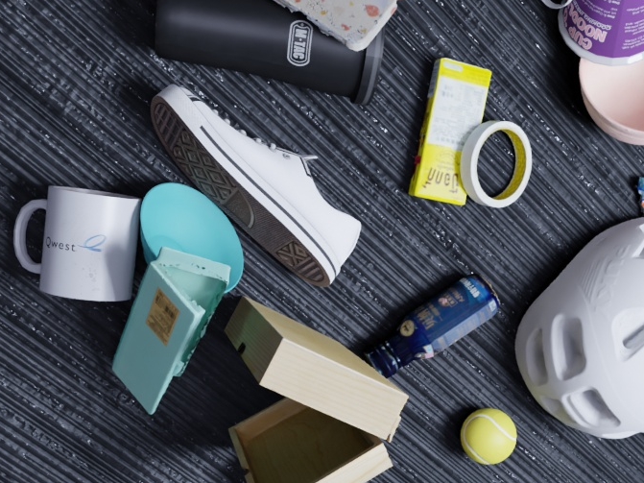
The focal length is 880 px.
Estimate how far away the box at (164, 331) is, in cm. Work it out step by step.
Opposite edges: (222, 263), (147, 413)
Real size parallel to the image plane: about 15.7 cm
Size in the image = sqrt((222 - 147)^2 + (413 - 263)^2) = 168 px
Distance from the camera = focal length * real size / size in the image = 880 * 15.7 / 168 = 82.2 cm
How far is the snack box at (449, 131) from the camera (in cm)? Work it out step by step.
Opposite edges: (464, 62), (436, 201)
Real size parallel to the image plane: about 15.4 cm
Size in the image = sqrt((464 - 436)^2 + (201 - 62)^2) = 142 px
Distance from the camera = focal length * real size / size in the image = 880 * 15.4 / 142 = 95.4 cm
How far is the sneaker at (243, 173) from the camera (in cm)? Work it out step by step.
Opposite edges: (161, 90), (349, 257)
Real size parallel to the image plane: about 25.3 cm
Size in the image = sqrt((349 - 161)^2 + (257 - 90)^2) = 251 px
Distance from the camera = focal length * real size / size in the image = 880 * 25.3 / 251 = 88.7 cm
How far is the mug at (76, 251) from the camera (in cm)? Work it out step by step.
Opposite edges: (13, 243), (137, 243)
Real size parallel to the image plane: about 11.9 cm
Size in the image = 137 - 13 = 124 px
Distance from the camera = focal length * real size / size in the image = 880 * 11.9 / 124 = 84.5 cm
